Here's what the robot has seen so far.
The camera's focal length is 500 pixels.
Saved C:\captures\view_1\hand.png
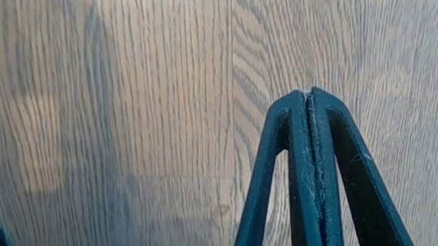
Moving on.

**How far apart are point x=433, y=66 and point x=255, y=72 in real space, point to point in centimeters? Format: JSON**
{"value_cm": 16.9}

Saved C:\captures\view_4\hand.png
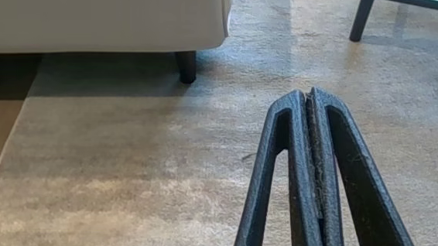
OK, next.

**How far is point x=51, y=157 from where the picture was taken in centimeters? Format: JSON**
{"value_cm": 97.7}

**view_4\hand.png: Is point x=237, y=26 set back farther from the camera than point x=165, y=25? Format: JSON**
{"value": true}

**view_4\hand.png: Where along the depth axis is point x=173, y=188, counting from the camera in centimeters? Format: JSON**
{"value_cm": 90.7}

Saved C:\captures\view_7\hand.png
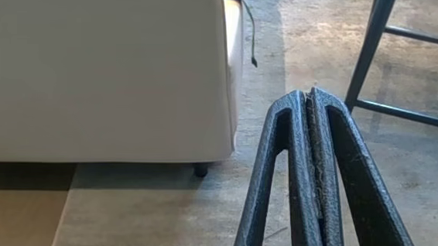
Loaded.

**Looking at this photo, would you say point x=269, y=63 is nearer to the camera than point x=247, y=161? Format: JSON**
{"value": false}

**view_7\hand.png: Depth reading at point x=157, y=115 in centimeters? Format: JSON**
{"value_cm": 106.8}

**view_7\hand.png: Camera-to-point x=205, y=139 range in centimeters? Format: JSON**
{"value_cm": 112.1}

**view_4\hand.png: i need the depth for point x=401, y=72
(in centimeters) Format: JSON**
{"value_cm": 105.5}

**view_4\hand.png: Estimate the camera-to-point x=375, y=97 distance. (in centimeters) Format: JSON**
{"value_cm": 101.6}

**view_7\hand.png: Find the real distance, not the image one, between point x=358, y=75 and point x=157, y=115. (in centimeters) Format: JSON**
{"value_cm": 52.4}

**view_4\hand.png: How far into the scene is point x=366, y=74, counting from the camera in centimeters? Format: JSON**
{"value_cm": 106.3}

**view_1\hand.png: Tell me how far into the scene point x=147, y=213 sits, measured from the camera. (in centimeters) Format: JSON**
{"value_cm": 54.5}

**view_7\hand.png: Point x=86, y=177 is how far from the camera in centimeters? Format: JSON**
{"value_cm": 135.4}

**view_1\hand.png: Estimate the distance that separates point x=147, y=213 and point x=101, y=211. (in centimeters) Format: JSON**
{"value_cm": 5.0}

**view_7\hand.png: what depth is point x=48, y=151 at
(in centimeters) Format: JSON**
{"value_cm": 118.9}

